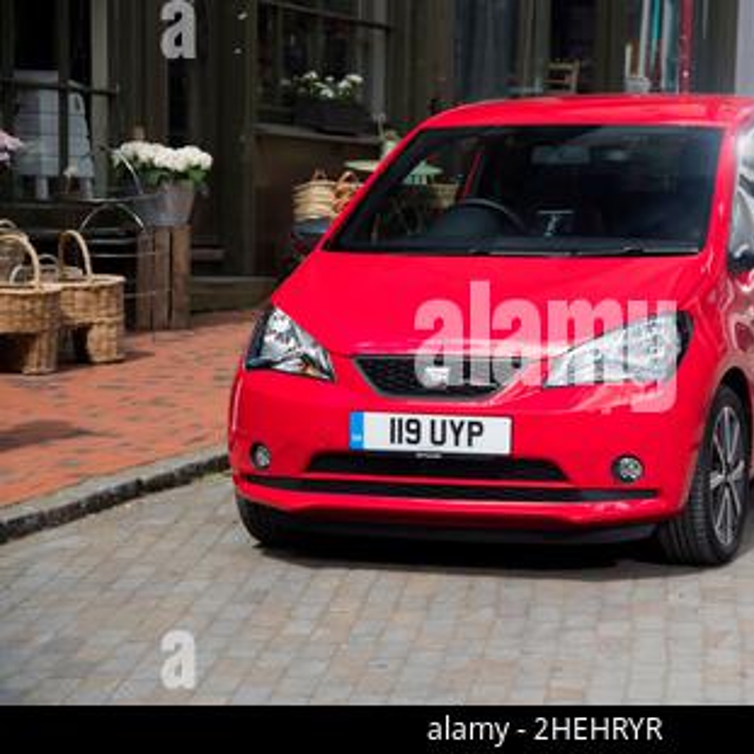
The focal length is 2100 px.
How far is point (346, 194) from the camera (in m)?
15.273
